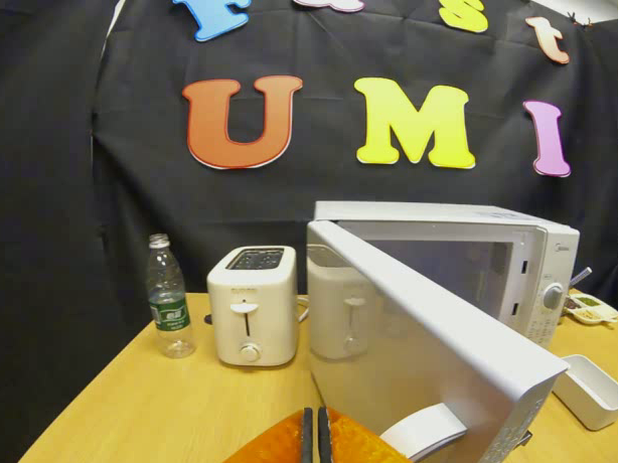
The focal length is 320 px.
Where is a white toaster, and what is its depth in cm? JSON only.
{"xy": [253, 274], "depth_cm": 42.5}
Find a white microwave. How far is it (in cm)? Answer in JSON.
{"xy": [490, 252], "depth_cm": 45.9}
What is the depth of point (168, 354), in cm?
44.7
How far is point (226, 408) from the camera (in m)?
0.352
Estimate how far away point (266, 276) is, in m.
0.418
